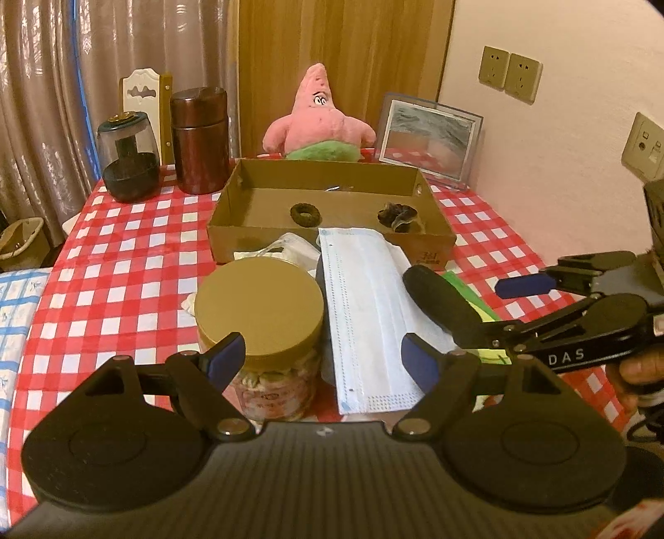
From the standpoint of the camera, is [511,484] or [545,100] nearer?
[511,484]

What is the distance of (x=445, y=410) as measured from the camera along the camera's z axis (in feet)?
0.211

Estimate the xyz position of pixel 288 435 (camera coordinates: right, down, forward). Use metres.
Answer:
(-0.007, 0.036, 0.057)

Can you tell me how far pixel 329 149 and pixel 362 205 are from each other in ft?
0.404

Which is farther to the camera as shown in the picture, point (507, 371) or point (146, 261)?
point (146, 261)

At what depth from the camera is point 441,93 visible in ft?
2.234

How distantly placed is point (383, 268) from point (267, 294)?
99 millimetres

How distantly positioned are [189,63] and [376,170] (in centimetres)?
115.8

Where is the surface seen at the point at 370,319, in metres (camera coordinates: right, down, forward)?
(0.034, 0.041, 0.218)

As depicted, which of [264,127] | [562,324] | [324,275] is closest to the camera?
[562,324]

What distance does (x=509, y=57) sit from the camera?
1.416 ft

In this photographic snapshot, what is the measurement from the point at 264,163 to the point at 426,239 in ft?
1.049

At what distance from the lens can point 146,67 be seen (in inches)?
40.86

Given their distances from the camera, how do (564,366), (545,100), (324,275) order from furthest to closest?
(545,100), (324,275), (564,366)

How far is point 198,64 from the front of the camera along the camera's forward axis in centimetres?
111.0

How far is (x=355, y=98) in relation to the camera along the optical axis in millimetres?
657

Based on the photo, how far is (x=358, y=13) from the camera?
509mm

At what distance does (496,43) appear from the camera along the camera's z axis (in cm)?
45.2

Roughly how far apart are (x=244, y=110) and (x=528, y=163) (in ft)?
1.966

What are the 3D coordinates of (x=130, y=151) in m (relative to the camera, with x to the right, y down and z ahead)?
(-0.362, -0.210, 0.472)

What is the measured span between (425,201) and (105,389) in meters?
0.515

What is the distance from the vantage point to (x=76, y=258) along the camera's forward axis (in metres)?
0.391
